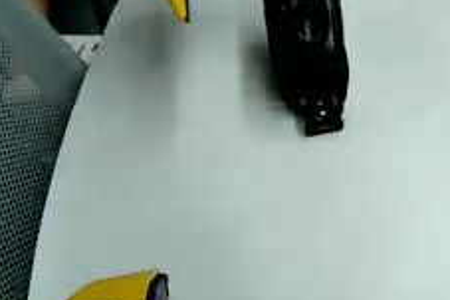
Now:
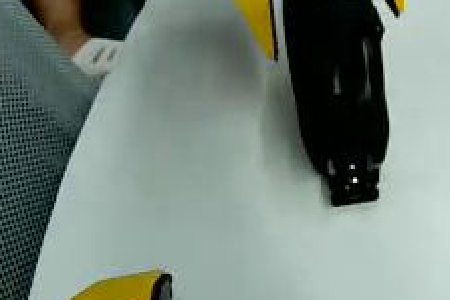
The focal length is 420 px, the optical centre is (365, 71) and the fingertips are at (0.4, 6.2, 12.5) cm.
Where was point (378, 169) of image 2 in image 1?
[342, 105]
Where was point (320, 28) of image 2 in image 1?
out of view
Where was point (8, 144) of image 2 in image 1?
[3, 128]
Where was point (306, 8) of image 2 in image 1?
out of view
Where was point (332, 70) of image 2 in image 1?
[302, 21]
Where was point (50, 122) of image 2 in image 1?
[42, 105]
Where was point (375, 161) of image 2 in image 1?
[339, 99]
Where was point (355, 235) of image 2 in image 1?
[325, 165]
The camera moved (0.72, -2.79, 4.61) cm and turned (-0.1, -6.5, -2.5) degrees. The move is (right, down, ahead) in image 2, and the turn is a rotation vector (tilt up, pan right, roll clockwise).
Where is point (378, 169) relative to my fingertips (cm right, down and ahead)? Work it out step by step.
Same point in image 1: (342, 105)
Lens distortion: small
Without the rotation = (342, 105) rotated by (0.1, 6.5, 2.5) degrees = (388, 104)
Parallax in y = 104 - 169 = -65 px
Pixels from centre = 104 - 71 = 33 px
Depth = (focal length * move down - pixels from centre * move ahead) / parallax = (420 * (-2.79) - 33 * 4.61) / (-65) = (-1171.8 - 152.13) / (-65) = -1323.93 / (-65) = 20.4 cm
Right of the camera ~ 0.6 cm
Down from the camera ~ 4.9 cm
From the fingertips = (right, down, depth) - fingertips = (0.6, 4.9, 20.4) - (0.4, 6.2, 12.5) = (0.2, -1.3, 7.9) cm
Would closing now pinch that exact spot? no
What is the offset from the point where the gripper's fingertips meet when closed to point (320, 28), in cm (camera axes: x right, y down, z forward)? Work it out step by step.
Same point in image 1: out of view, so can't triangulate
Depth by eye ~ 19.2 cm
Right of the camera = (x - centre x) * depth / focal length = (320 - 365) * 19.2 / 420 = -2.1 cm
Down from the camera = (y - centre y) * depth / focal length = (28 - 71) * 19.2 / 420 = -2.0 cm
From the fingertips = (right, down, depth) - fingertips = (-2.1, -2.0, 19.2) - (0.4, 6.2, 12.5) = (-2.5, -8.2, 6.7) cm
Would closing now pinch that exact spot? no
